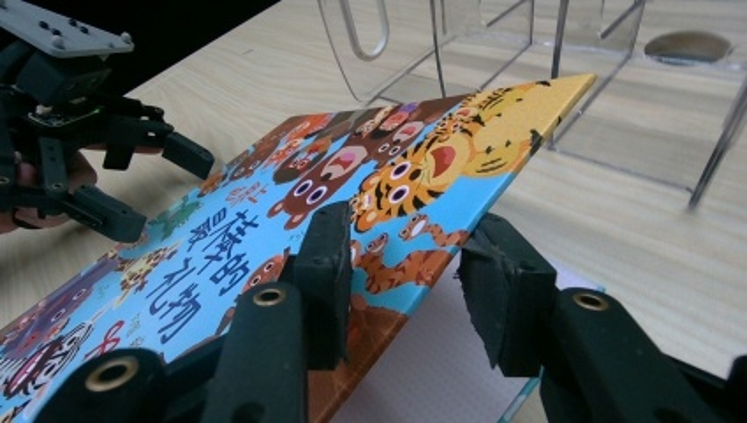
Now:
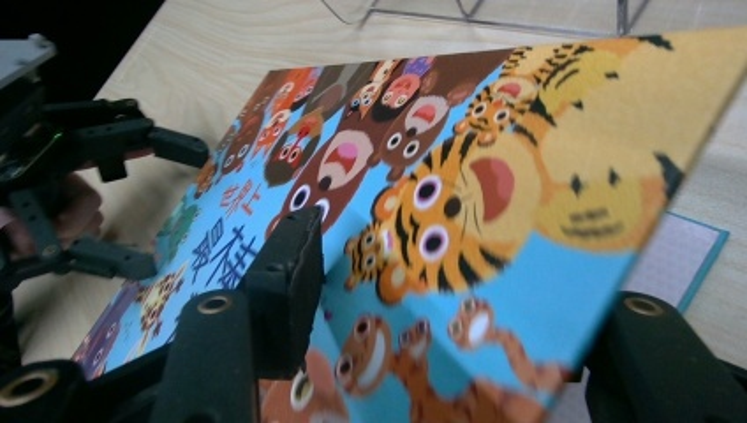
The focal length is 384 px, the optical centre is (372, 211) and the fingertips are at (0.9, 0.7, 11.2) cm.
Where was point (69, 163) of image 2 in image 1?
[92, 137]
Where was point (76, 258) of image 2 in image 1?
[76, 202]
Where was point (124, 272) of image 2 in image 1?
[113, 227]
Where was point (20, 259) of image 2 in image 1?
[27, 187]
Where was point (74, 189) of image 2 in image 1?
[78, 164]
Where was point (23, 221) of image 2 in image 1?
[44, 159]
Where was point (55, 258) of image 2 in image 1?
[60, 193]
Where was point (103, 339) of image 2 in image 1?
[67, 301]
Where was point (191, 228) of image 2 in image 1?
[190, 216]
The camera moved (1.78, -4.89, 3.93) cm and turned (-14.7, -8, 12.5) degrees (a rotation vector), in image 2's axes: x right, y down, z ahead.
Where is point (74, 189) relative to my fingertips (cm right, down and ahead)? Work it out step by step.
In image 1: (78, 164)
Lens distortion: small
With the camera's turn undone = (78, 164) rotated by (14.7, 8, -12.5) degrees = (132, 127)
Disparity in y = 127 − 189 = -62 px
Pixels from centre = 127 − 211 = -84 px
Depth = (focal length × move down − pixels from centre × move ahead) / disparity = (384 × (-4.89) − (-84) × 3.93) / (-62) = (-1877.76 − (-330.12)) / (-62) = -1547.64 / (-62) = 25.0 cm
Right of the camera ≈ -19.6 cm
Down from the camera ≈ -1.4 cm
From the fingertips = (right, down, depth) − fingertips = (-19.6, -1.4, 25.0) − (0.9, 0.7, 11.2) = (-20.5, -2.1, 13.8) cm
If I closed now, would that point be between the fingertips? no
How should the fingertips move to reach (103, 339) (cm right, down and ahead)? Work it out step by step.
In image 1: (67, 301)
Lens distortion: small
With the camera's turn undone = (67, 301) rotated by (14.7, 8, -12.5) degrees = (169, 248)
Disparity in y = 248 − 339 = -91 px
Pixels from centre = 248 − 211 = 37 px
Depth = (focal length × move down − pixels from centre × move ahead) / disparity = (384 × (-4.89) − 37 × 3.93) / (-91) = (-1877.76 − 145.41) / (-91) = -2023.17 / (-91) = 22.2 cm
Right of the camera ≈ -15.8 cm
Down from the camera ≈ 7.5 cm
From the fingertips = (right, down, depth) − fingertips = (-15.8, 7.5, 22.2) − (0.9, 0.7, 11.2) = (-16.7, 6.8, 11.0) cm
If I closed now, would that point be between the fingertips? no
